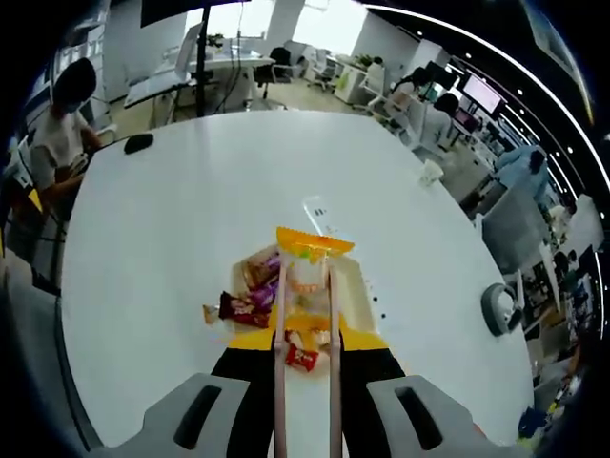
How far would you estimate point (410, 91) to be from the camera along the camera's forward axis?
1518 millimetres

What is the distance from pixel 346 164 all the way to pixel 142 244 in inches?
20.32

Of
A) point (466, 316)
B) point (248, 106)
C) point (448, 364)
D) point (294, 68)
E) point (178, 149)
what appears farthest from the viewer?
point (248, 106)

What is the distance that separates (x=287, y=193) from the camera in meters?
0.41

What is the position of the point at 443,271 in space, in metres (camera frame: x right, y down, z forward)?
(0.328, 0.086, 0.407)

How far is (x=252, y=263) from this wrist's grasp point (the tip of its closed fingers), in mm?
176

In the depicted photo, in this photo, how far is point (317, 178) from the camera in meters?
0.46

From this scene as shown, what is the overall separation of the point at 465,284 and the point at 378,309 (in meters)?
0.31

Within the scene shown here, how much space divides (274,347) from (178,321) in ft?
0.77

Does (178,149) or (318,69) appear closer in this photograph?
(178,149)

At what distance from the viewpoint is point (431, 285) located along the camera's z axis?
0.37 m

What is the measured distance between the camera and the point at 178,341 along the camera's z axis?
0.21 meters

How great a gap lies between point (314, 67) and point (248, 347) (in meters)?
4.58

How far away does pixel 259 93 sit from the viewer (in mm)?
1947

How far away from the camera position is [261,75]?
5.130ft

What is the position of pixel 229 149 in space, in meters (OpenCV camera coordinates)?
(-0.199, -0.217, 0.445)

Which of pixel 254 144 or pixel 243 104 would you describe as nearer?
pixel 254 144

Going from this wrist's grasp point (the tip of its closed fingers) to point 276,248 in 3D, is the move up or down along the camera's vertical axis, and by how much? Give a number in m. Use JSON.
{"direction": "up", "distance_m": 0.037}

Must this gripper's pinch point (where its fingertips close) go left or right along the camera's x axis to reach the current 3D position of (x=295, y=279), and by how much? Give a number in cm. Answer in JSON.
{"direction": "left", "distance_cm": 1.9}

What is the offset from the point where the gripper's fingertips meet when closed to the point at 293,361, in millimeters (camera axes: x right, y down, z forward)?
(-32, 107, 97)

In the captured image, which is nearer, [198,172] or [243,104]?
[198,172]

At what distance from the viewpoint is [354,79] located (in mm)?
2639

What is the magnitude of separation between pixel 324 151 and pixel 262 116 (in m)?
0.26

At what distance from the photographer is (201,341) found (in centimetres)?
22.1

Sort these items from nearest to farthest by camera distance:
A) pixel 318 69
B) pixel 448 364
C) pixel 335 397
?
pixel 335 397, pixel 448 364, pixel 318 69

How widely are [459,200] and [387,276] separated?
223.9 cm

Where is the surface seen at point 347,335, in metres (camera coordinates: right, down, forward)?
(0.019, 0.049, 0.090)
